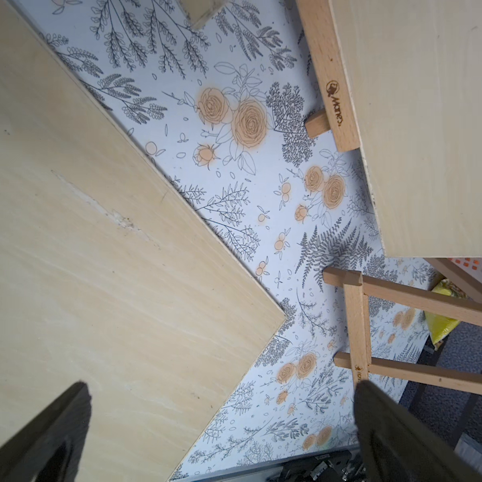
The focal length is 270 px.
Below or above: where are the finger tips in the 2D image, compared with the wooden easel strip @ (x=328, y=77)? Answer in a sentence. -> The finger tips appear below the wooden easel strip @ (x=328, y=77) in the 2D image.
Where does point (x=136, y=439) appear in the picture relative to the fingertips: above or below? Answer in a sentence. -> In the picture, point (x=136, y=439) is below the fingertips.
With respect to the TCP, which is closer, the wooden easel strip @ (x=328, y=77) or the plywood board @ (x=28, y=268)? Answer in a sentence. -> That would be the plywood board.
